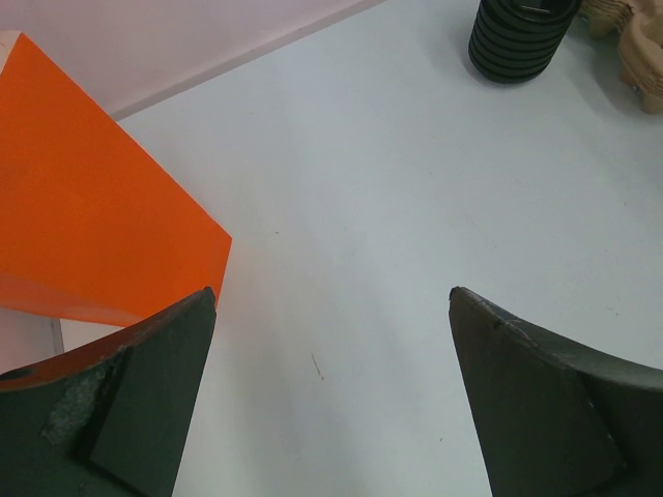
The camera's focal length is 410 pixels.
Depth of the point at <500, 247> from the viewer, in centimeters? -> 39.0 centimeters
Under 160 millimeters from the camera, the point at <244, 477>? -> nope
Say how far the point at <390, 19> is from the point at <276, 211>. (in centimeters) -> 29.1 centimeters
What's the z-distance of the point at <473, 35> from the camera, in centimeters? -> 42.6 centimeters
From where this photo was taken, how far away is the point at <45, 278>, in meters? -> 0.211 meters
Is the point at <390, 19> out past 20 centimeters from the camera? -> yep
